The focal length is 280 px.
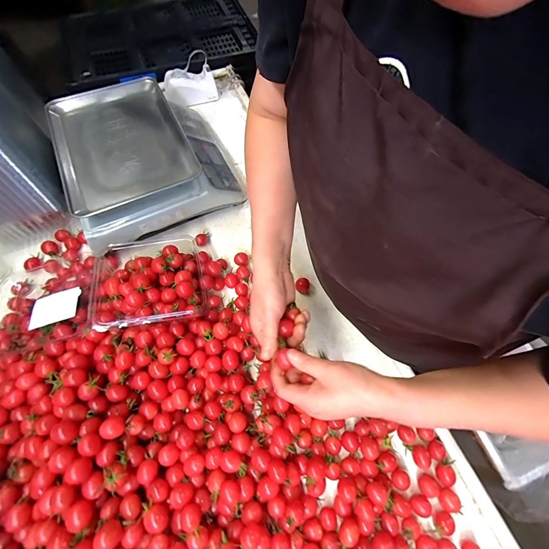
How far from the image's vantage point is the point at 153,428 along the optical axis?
0.429 m

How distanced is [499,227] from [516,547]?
1.695 ft

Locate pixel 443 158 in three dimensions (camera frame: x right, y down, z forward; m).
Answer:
(0.103, -0.071, 0.168)

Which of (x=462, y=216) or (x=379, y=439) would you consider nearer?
(x=462, y=216)

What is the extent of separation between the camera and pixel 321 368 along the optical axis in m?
0.322

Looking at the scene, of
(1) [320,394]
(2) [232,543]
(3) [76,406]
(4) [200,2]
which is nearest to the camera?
(1) [320,394]

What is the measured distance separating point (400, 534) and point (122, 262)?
2.211 feet

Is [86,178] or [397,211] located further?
[86,178]

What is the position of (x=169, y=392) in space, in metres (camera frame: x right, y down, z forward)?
(-0.171, 0.193, 0.450)

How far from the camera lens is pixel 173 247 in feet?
1.719

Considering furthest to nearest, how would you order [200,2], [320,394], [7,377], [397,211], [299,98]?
1. [200,2]
2. [7,377]
3. [320,394]
4. [299,98]
5. [397,211]

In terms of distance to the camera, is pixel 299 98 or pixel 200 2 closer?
pixel 299 98

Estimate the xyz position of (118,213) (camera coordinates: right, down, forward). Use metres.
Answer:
(-0.288, -0.112, 0.509)

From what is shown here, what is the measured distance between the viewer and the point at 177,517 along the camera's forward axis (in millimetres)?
371

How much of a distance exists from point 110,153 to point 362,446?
0.689m

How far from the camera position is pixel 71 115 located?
0.588 meters

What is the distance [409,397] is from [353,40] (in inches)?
12.11

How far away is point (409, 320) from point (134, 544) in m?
0.434

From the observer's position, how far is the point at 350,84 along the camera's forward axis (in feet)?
0.652

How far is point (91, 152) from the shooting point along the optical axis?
539 mm

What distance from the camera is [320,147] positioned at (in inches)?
10.19

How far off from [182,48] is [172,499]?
111.5cm

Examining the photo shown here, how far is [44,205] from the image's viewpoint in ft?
1.716
